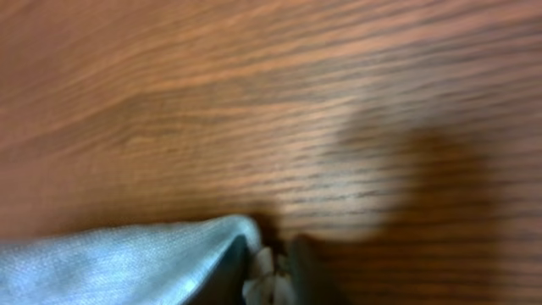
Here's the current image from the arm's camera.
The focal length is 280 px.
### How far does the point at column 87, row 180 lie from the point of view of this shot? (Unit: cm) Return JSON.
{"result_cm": 14.6}

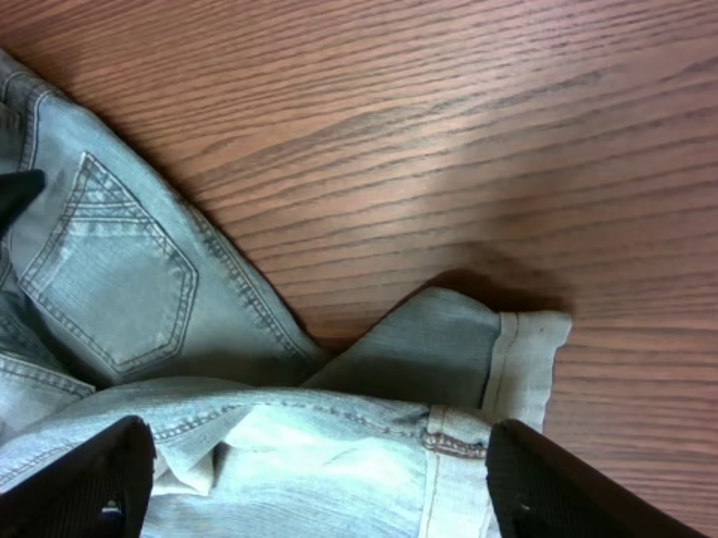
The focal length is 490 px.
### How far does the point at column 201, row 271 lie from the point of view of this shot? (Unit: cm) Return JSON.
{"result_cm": 30.9}

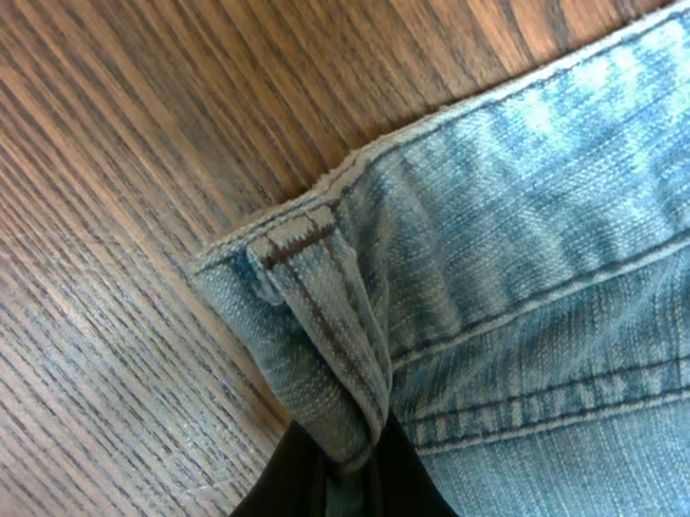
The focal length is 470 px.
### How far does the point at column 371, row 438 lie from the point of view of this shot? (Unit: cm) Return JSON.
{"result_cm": 7.5}

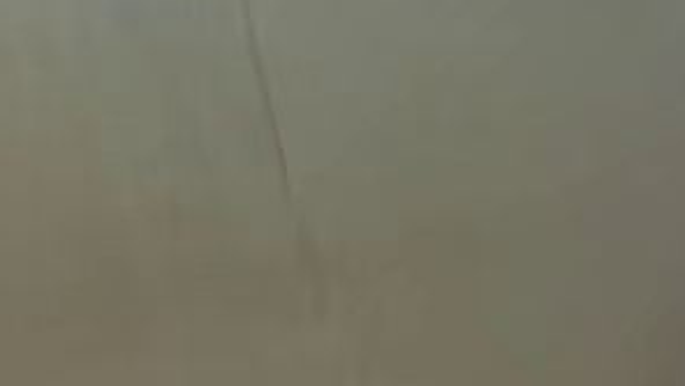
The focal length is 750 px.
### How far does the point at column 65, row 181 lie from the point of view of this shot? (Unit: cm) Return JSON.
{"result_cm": 62.9}

